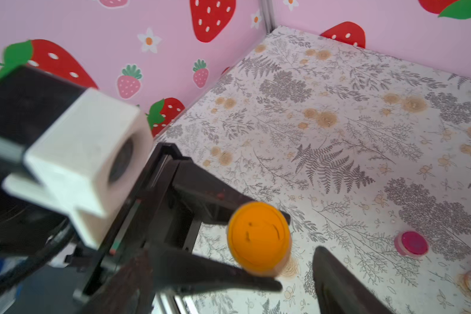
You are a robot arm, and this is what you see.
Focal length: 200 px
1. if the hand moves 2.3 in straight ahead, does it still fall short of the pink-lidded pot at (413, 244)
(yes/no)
yes
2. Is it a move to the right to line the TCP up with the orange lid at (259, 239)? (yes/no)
yes
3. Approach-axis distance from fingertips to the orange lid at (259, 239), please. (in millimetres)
7 mm
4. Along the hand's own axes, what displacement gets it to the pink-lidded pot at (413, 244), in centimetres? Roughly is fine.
right 27 cm, down 16 cm, forward 14 cm
